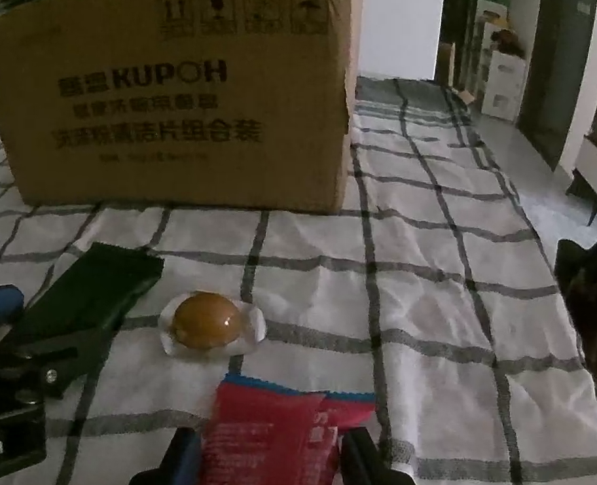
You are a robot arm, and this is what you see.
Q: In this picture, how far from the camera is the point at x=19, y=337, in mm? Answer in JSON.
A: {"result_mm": 146}
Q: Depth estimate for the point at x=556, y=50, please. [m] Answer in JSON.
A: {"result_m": 2.27}
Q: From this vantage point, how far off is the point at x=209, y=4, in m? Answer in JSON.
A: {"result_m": 0.17}
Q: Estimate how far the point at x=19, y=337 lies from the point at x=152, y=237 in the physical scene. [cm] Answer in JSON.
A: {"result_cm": 9}
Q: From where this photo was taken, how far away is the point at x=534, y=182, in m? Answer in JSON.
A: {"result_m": 2.03}
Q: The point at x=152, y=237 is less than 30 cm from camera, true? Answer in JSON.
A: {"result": true}
